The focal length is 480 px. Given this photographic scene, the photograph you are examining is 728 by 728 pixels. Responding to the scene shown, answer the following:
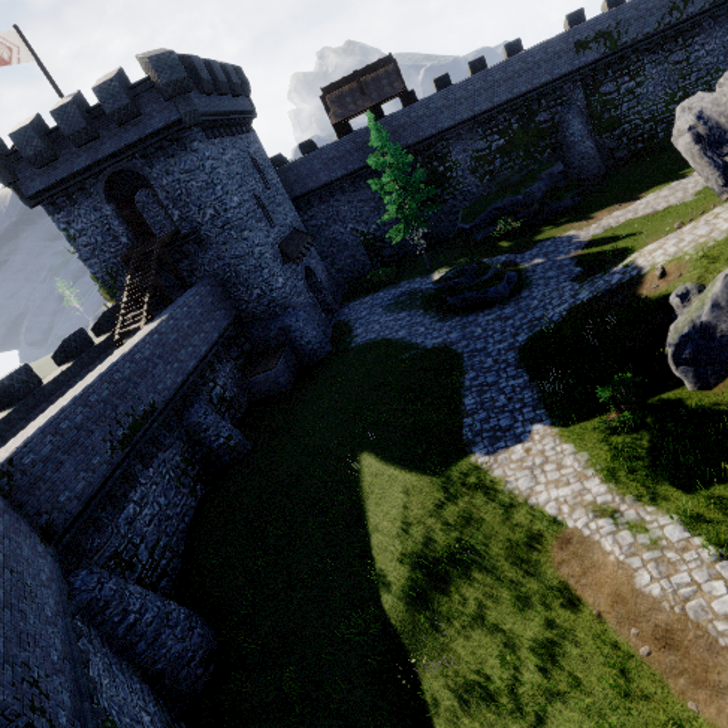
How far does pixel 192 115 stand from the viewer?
2326 centimetres

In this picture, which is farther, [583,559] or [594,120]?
[594,120]

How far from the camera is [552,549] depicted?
1206 centimetres

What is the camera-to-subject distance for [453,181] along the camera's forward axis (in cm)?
3703

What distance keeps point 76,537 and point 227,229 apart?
16734 millimetres

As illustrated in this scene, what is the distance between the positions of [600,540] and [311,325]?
796 inches

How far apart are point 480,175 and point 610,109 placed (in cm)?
1054

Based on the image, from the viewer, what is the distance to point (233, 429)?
22604 millimetres

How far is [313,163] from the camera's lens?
1449 inches

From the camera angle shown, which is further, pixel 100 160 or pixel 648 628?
pixel 100 160

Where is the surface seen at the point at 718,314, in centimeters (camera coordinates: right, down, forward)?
(964, -135, 1232)

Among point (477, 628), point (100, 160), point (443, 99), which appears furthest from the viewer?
point (443, 99)

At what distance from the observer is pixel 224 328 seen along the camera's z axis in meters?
26.2

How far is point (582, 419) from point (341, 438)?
375 inches

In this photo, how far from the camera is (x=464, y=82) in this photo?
33.1 metres

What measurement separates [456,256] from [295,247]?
11.1 meters

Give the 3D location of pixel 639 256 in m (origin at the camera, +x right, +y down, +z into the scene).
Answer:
(10.36, -4.07, 17.10)

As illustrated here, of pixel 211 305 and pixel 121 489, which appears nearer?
pixel 121 489

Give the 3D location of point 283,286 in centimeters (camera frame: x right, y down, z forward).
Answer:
(-460, -458, 2776)

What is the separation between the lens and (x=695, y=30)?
30.7m

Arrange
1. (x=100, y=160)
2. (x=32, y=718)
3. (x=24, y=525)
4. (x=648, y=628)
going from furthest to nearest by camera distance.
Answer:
1. (x=100, y=160)
2. (x=24, y=525)
3. (x=648, y=628)
4. (x=32, y=718)

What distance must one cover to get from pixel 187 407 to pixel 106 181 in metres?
13.3

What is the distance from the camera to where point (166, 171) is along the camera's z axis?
81.8 feet
